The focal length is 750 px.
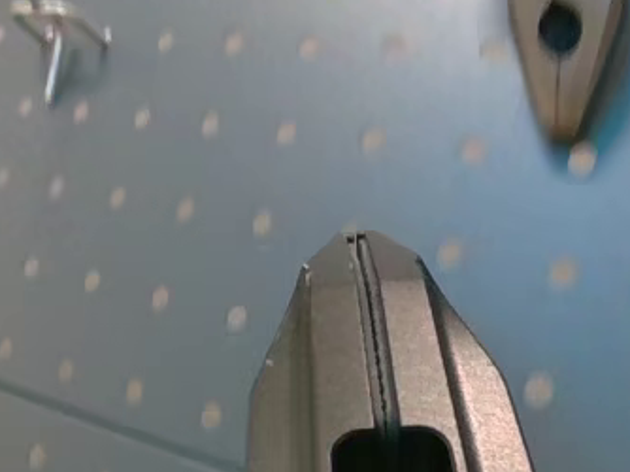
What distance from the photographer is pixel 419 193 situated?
0.170 m

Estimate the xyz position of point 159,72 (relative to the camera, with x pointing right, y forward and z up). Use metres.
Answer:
(-0.044, 0.211, 0.047)

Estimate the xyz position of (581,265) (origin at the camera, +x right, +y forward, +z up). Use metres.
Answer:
(0.055, 0.152, -0.006)

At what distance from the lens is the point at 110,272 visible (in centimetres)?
20.0

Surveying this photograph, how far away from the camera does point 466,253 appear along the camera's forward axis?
162 millimetres

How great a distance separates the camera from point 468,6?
17.6 centimetres

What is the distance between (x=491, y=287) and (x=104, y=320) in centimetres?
10.1

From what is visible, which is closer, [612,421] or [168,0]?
[612,421]

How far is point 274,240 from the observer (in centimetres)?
18.2

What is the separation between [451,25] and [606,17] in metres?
0.039

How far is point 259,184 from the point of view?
0.616ft

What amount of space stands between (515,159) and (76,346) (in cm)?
12.2

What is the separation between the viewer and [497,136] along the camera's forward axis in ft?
0.545

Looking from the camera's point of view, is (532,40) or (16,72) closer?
(532,40)

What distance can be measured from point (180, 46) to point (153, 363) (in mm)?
89

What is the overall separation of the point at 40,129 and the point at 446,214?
12.9 cm

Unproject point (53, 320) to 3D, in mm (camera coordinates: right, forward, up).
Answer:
(-71, 203, -23)

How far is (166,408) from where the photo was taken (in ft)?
0.598

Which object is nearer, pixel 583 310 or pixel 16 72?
pixel 583 310

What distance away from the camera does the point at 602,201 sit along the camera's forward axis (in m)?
0.153
